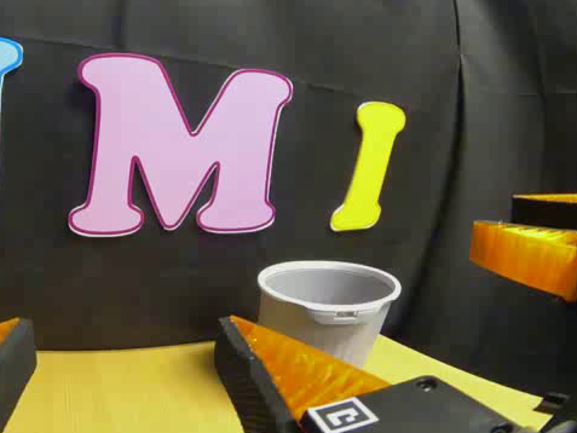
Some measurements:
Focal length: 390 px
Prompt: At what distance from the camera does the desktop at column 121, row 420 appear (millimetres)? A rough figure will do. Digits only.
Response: 479

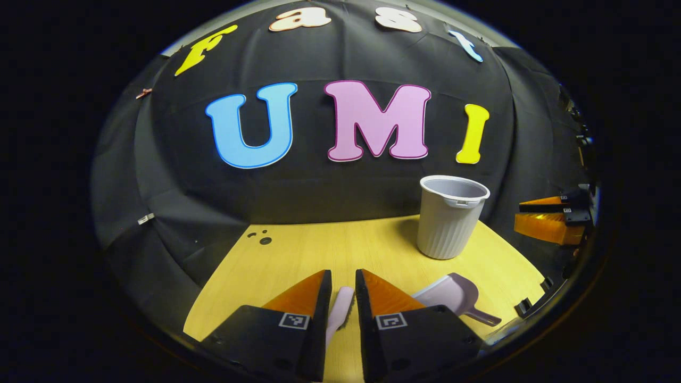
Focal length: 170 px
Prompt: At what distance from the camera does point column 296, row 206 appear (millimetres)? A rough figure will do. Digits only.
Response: 514

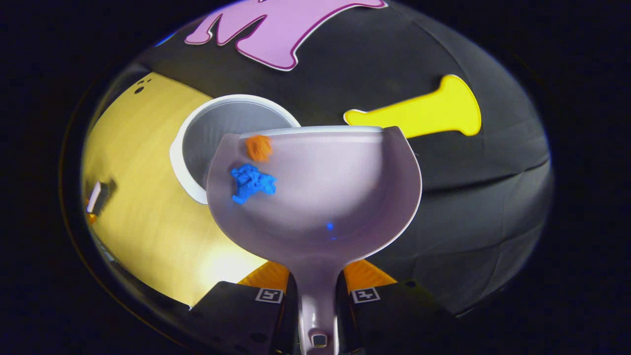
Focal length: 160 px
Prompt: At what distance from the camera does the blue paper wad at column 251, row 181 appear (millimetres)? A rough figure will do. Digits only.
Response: 152

